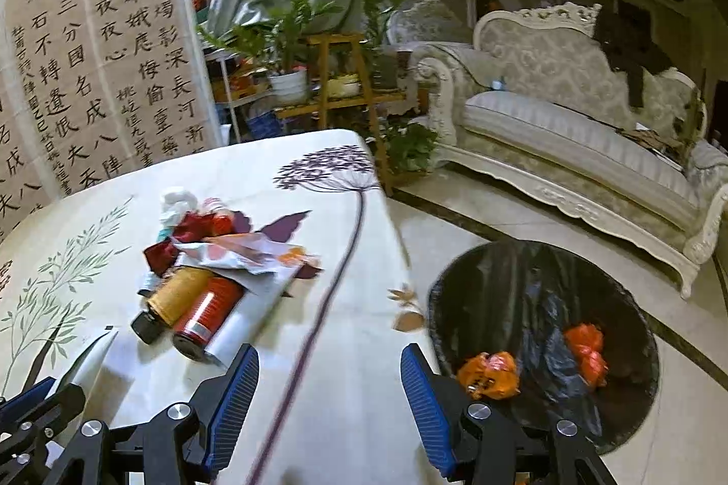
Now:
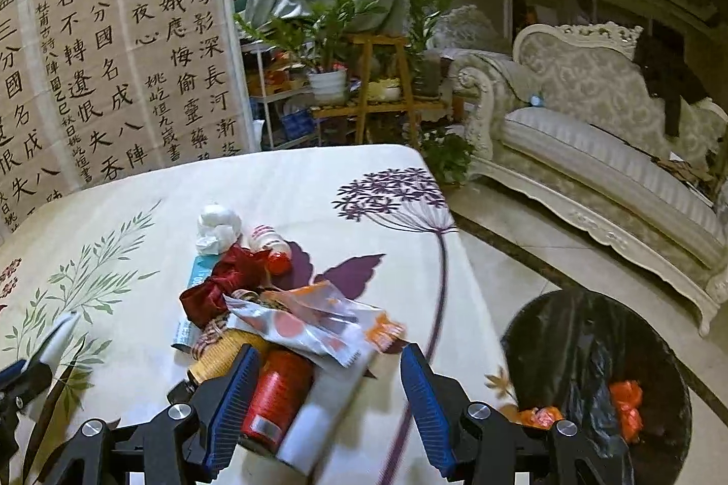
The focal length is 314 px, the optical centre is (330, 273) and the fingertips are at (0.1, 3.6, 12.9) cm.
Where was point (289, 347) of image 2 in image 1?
[217, 268]
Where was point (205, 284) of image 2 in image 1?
[163, 241]
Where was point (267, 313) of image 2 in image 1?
[202, 246]
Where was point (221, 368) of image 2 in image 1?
[173, 296]
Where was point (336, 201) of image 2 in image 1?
[276, 177]
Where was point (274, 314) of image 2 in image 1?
[207, 246]
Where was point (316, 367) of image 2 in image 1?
[244, 289]
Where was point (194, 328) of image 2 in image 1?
[155, 277]
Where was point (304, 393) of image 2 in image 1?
[232, 306]
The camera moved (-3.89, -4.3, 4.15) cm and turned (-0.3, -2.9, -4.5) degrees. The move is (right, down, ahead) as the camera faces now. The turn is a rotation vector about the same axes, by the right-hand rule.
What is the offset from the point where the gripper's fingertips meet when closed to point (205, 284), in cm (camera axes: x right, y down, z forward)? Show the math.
Match in image 1: (163, 241)
Lens distortion: too large to triangulate
Depth ≈ 18.9 cm
Right of the camera ≈ -8.0 cm
Down from the camera ≈ 0.7 cm
Offset = (right, down, depth) - fingertips = (-8.0, 0.7, 18.9) - (0.1, 3.6, 12.9) = (-8.1, -2.9, 6.0) cm
Between the fingers? no
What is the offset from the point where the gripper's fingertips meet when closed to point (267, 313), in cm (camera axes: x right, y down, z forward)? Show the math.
Match in image 1: (202, 246)
Lens distortion: small
With the camera's turn undone = (202, 246) rotated by (0.3, 2.9, 4.5) degrees = (223, 236)
Disparity in y = 236 - 313 = -77 px
Pixels from centre = 236 - 273 = -37 px
Depth = (focal length · move down - pixels from centre · move ahead) / disparity = (314 · (-4.3) - (-37) · 4.15) / (-77) = (-1350.2 - (-153.55)) / (-77) = -1196.65 / (-77) = 15.5 cm
Right of the camera = (x - centre x) · depth / focal length = (267 - 330) · 15.5 / 314 = -3.1 cm
Down from the camera = (y - centre y) · depth / focal length = (313 - 273) · 15.5 / 314 = 2.0 cm
Offset = (right, down, depth) - fingertips = (-3.1, 2.0, 15.5) - (0.1, 3.6, 12.9) = (-3.2, -1.6, 2.6) cm
Between the fingers? no
